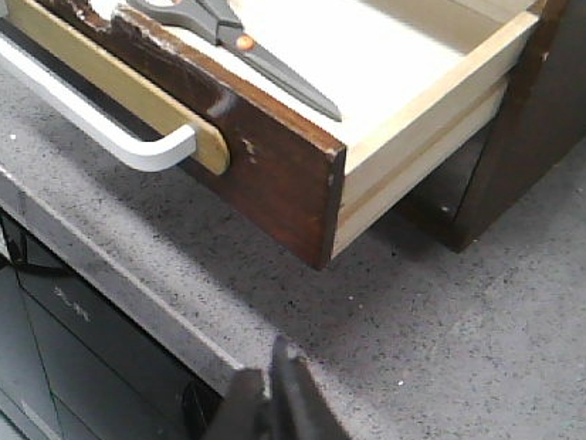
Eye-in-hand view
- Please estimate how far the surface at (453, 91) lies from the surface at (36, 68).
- roughly 20.2 cm
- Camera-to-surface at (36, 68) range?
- roughly 34.3 cm
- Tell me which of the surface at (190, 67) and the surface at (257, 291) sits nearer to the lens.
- the surface at (190, 67)
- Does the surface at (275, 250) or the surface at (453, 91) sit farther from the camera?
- the surface at (275, 250)
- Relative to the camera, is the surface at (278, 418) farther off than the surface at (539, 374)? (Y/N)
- N
